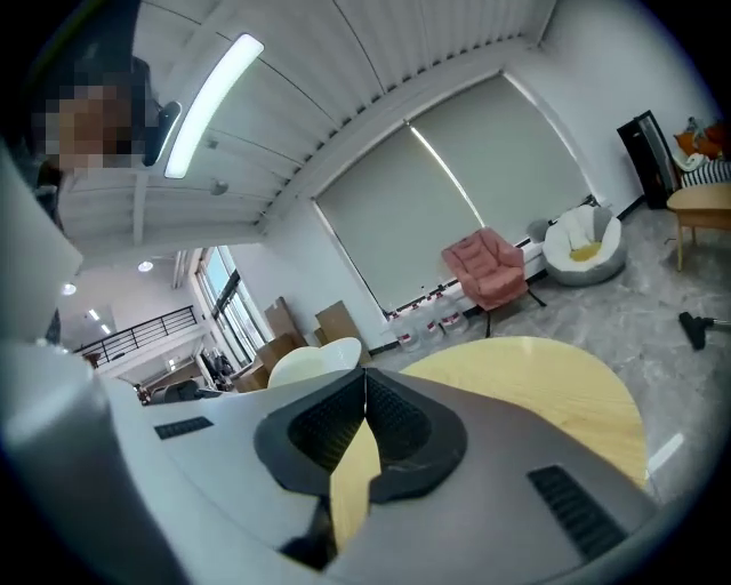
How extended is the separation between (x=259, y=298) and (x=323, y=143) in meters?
2.940

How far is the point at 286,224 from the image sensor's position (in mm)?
2523

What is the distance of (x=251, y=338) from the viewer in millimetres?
4214

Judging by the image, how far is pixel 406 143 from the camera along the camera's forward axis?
1767mm

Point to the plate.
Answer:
(310, 360)

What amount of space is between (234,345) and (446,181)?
6928mm

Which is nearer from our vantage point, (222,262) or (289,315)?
(289,315)

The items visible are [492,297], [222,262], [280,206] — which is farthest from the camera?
[222,262]

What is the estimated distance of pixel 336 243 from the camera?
2.376 meters

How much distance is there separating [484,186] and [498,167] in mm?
304

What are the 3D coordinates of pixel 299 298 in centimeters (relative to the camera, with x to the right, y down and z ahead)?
(-108.5, 20.6, 272.2)

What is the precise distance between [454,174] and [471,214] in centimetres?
51.0

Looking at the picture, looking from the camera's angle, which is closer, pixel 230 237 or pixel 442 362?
pixel 442 362

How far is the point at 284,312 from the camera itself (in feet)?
8.517

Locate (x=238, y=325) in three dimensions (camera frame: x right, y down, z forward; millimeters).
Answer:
(-3782, 1152, 4370)

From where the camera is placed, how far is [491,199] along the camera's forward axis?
5.180 ft

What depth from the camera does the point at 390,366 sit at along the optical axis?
1902mm

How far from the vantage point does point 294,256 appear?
2.589 metres

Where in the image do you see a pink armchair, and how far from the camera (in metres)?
(490, 270), 1.491 metres
